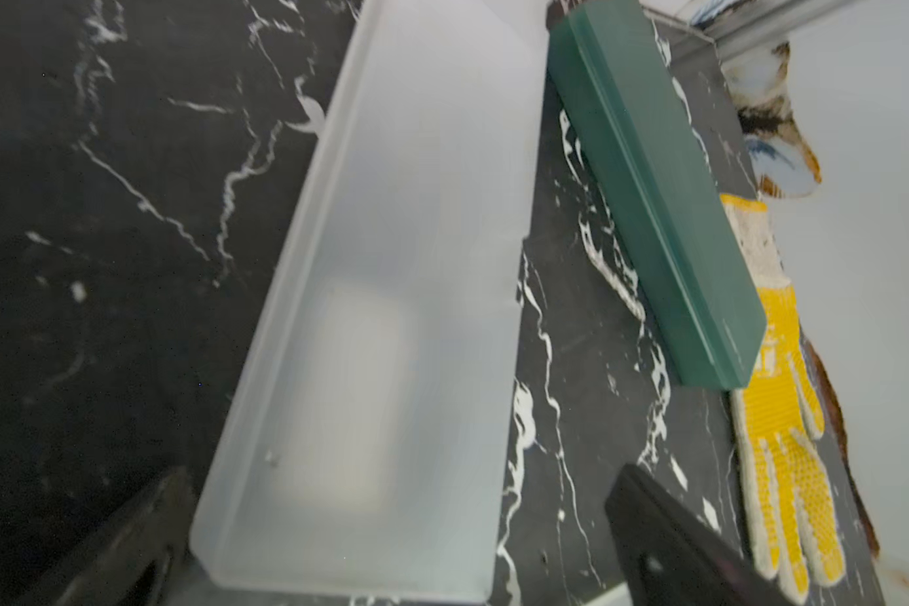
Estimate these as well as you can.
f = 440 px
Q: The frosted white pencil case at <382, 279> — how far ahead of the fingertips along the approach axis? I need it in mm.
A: Roughly 50 millimeters.
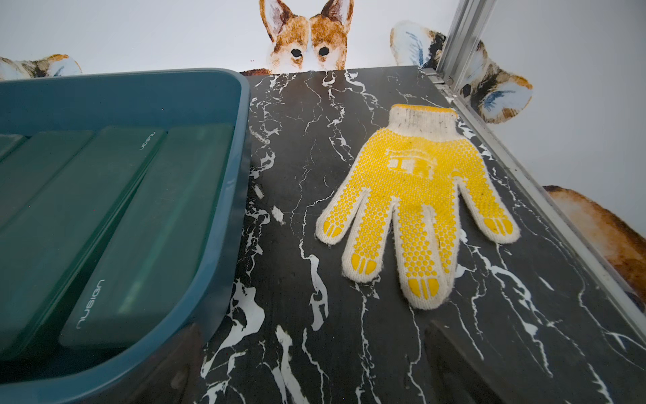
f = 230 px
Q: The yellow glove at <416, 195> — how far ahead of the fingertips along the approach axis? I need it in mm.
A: Roughly 126 millimeters.
